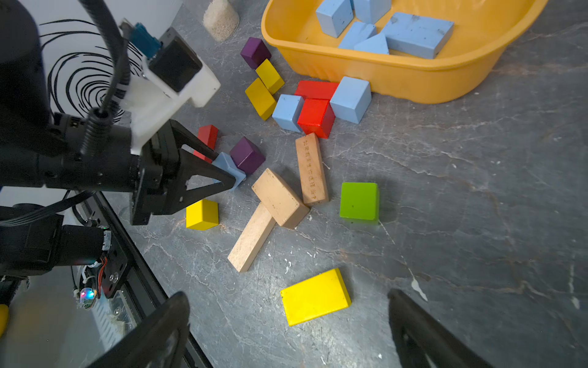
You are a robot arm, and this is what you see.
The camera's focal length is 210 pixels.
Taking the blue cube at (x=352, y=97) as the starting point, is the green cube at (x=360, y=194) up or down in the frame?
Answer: down
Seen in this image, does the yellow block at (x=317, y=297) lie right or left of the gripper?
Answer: right
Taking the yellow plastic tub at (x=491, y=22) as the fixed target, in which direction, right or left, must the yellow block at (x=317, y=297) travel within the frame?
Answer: right
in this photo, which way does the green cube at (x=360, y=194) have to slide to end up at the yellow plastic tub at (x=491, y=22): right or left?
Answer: right
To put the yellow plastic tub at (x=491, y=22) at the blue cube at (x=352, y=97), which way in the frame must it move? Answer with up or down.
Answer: down
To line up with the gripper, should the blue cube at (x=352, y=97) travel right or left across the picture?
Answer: left
